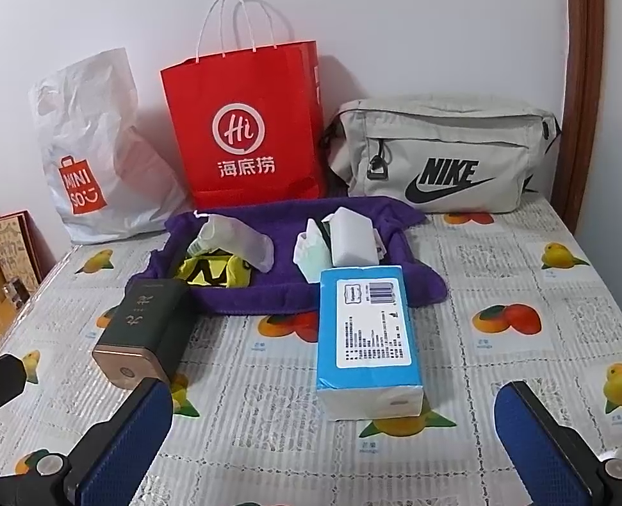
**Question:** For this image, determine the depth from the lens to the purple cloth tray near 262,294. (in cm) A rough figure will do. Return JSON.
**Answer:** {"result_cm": 45}

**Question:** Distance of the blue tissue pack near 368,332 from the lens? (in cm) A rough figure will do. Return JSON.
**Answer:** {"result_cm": 35}

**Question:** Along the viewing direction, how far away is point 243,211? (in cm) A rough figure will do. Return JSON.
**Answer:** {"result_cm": 63}

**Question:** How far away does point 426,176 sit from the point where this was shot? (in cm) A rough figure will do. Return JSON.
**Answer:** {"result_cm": 58}

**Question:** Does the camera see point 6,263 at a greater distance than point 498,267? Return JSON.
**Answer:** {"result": true}

